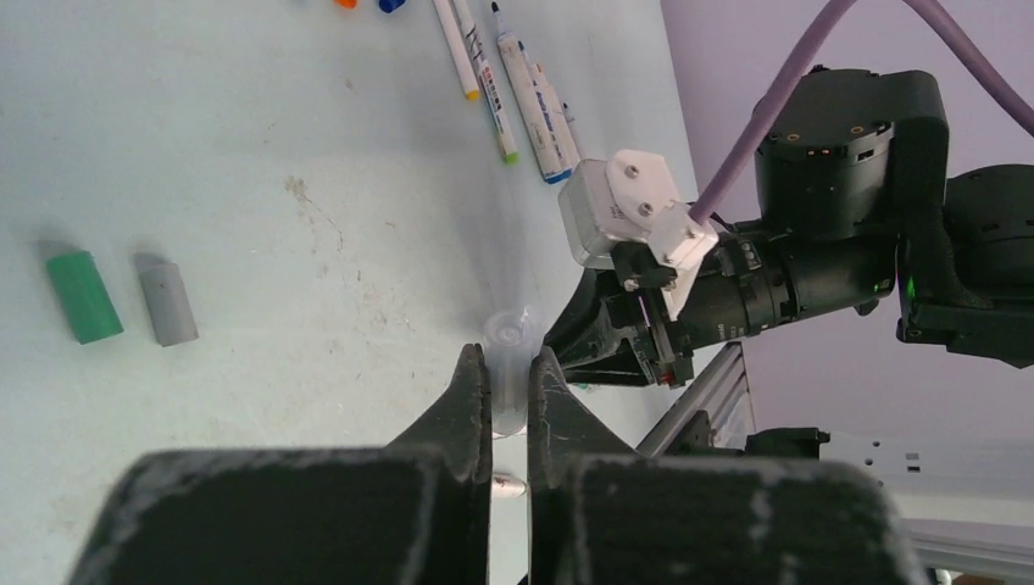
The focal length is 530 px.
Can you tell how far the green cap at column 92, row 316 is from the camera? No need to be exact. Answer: Around 175 mm.
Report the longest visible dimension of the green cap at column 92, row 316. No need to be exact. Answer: Roughly 30 mm at its longest.
